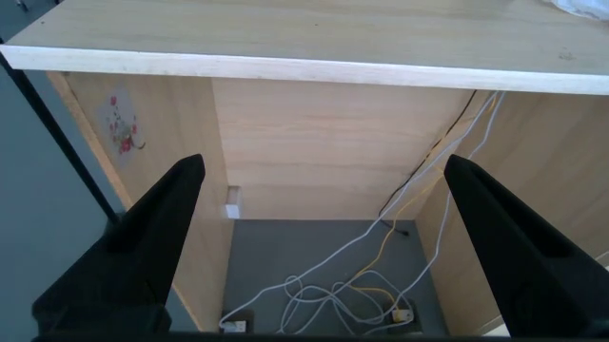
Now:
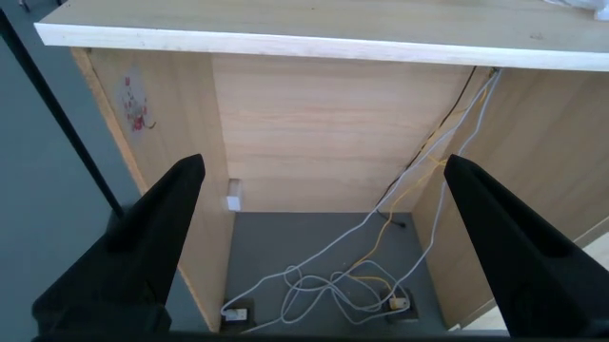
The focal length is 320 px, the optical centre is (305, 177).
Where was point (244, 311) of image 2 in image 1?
[242, 323]
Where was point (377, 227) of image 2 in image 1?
[380, 236]
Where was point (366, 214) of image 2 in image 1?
[370, 222]
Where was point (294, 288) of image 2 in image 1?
[294, 299]
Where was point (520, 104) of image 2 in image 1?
[532, 115]
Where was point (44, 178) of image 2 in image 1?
[40, 183]
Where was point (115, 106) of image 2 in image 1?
[99, 130]
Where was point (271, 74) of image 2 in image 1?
[272, 81]
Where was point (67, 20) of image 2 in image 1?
[37, 41]
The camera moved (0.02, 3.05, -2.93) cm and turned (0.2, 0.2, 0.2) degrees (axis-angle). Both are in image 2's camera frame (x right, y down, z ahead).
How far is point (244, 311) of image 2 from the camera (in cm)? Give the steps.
Match in image 1: (242, 323)
Lens distortion: small
Without the rotation = (242, 323) rotated by (-0.2, -0.2, -0.2) degrees = (241, 325)
Parallax in y = 325 − 311 = 14 px
Pixels from centre = 325 − 177 = 148 px
Depth = (focal length × move down − pixels from centre × move ahead) / parallax = (320 × 3.05 − 148 × (-2.93)) / 14 = (976 − (-433.64)) / 14 = 1409.64 / 14 = 100.7 cm
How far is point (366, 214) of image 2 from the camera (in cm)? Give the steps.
Match in image 1: (370, 222)
Lens distortion: small
Without the rotation = (370, 222) rotated by (-0.2, -0.2, -0.2) degrees = (369, 223)
Parallax in y = 223 − 214 = 9 px, too small to triangulate
Depth by eye ≈ 127.6 cm
